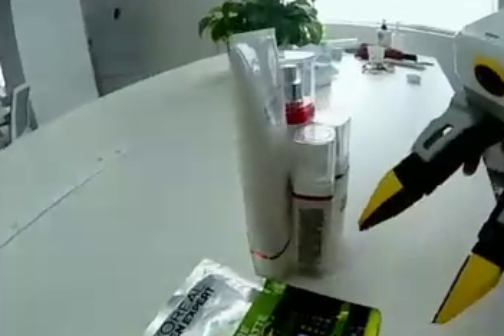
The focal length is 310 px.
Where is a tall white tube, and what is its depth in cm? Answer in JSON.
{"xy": [263, 151], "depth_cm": 17.7}
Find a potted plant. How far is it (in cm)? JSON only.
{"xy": [276, 7], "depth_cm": 77.2}
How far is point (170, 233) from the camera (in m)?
0.313
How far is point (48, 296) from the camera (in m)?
0.243
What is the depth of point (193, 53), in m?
2.585
